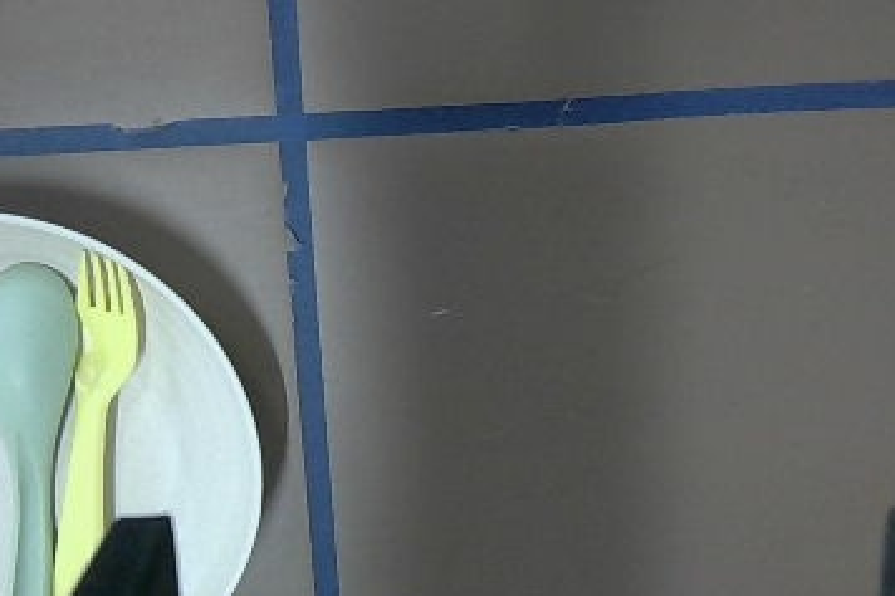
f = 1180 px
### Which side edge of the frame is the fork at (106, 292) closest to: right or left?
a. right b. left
b

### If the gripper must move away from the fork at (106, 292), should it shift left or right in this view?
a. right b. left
a

